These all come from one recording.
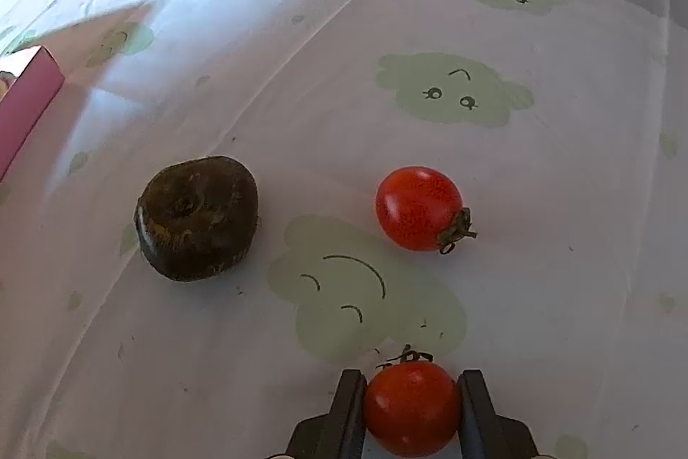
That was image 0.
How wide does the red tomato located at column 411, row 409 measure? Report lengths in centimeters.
About 2.6 cm
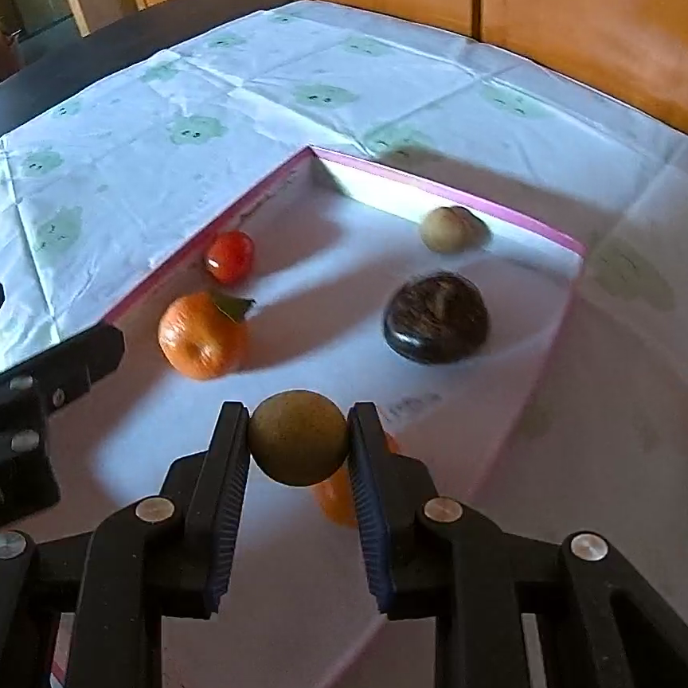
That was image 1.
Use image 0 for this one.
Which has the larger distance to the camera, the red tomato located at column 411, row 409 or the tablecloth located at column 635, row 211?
The tablecloth
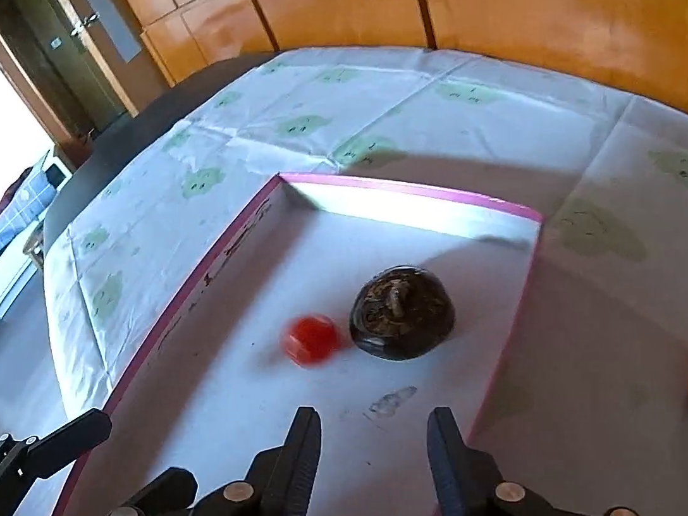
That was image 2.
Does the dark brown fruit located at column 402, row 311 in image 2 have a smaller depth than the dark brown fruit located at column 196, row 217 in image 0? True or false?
False
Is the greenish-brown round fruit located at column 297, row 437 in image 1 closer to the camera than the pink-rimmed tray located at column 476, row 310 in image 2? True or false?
True
